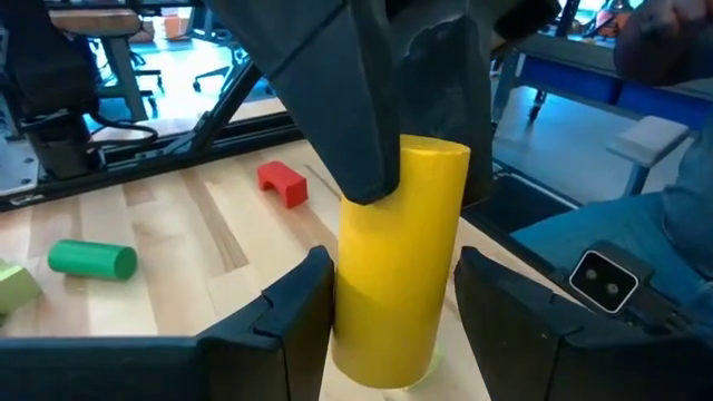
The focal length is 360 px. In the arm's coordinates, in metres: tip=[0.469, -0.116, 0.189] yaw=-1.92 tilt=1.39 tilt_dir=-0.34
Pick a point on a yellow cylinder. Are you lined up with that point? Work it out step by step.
Yellow cylinder: at (397, 232)
Spot straight below the gripper: (393, 267)
Offset right in the picture: about -0.001 m
Offset up in the picture: about -0.017 m, ignoring height (the point only appears above the landing spot because of the viewpoint)
Picture right, in the arm's axes = (cos(yaw), sin(yaw)) = (cos(-1.92), sin(-1.92)) = (-0.342, -0.940)
Picture up, in the arm's axes = (-sin(yaw), cos(yaw)) = (0.940, -0.342)
Move = offset right * picture right + offset up * picture up = -0.001 * (-0.342, -0.940) + (-0.017) * (0.940, -0.342) = (-0.016, 0.007) m
Target = tip + move = (0.469, -0.116) + (-0.016, 0.007) = (0.453, -0.109) m
Distance to move = sqrt((-0.016)^2 + 0.007^2) = 0.017 m
Lined up (within 0.02 m)? 0.017 < 0.02, so yes
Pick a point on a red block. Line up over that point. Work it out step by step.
Red block: at (279, 178)
Spot straight below the gripper: (393, 267)
Offset right in the picture: about -0.107 m
Offset up in the picture: about 0.286 m
Picture right, in the arm's axes = (cos(yaw), sin(yaw)) = (cos(-1.92), sin(-1.92)) = (-0.342, -0.940)
Picture up, in the arm's axes = (-sin(yaw), cos(yaw)) = (0.940, -0.342)
Move = offset right * picture right + offset up * picture up = -0.107 * (-0.342, -0.940) + 0.286 * (0.940, -0.342) = (0.305, 0.003) m
Target = tip + move = (0.469, -0.116) + (0.305, 0.003) = (0.774, -0.113) m
Distance to move = sqrt(0.305^2 + 0.003^2) = 0.305 m
Lined up before the move (within 0.02 m)? 0.305 >= 0.02, so no
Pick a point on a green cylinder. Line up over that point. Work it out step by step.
Green cylinder: at (78, 257)
Spot straight below the gripper: (393, 267)
Offset right in the picture: about -0.255 m
Offset up in the picture: about 0.154 m
Picture right, in the arm's axes = (cos(yaw), sin(yaw)) = (cos(-1.92), sin(-1.92)) = (-0.342, -0.940)
Picture up, in the arm's axes = (-sin(yaw), cos(yaw)) = (0.940, -0.342)
Move = offset right * picture right + offset up * picture up = -0.255 * (-0.342, -0.940) + 0.154 * (0.940, -0.342) = (0.232, 0.187) m
Target = tip + move = (0.469, -0.116) + (0.232, 0.187) = (0.701, 0.071) m
Distance to move = sqrt(0.232^2 + 0.187^2) = 0.298 m
Lined up before the move (within 0.02 m)? 0.298 >= 0.02, so no
